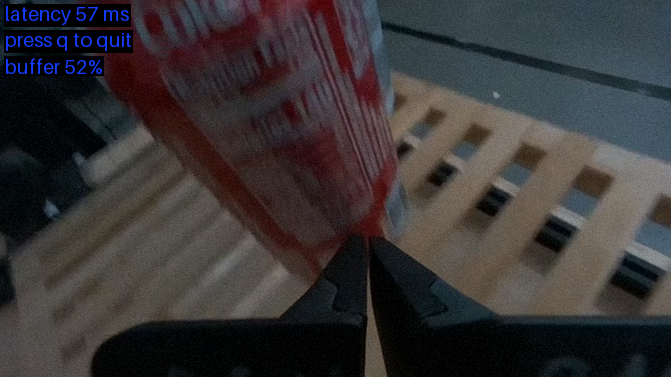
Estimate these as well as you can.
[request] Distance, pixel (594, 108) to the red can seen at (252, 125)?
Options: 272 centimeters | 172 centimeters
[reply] 172 centimeters
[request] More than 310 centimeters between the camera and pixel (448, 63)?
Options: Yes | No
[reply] No
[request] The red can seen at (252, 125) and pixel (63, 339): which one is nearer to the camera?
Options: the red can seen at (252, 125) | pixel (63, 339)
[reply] the red can seen at (252, 125)
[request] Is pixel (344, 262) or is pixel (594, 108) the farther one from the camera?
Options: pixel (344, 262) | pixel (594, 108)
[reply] pixel (594, 108)
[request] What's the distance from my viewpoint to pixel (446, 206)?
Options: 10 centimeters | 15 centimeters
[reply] 15 centimeters
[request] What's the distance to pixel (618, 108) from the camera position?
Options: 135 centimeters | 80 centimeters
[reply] 135 centimeters
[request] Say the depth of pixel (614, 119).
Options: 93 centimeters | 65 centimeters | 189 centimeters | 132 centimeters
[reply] 132 centimeters
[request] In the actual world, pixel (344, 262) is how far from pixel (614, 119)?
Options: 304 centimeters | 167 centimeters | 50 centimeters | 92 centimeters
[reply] 167 centimeters
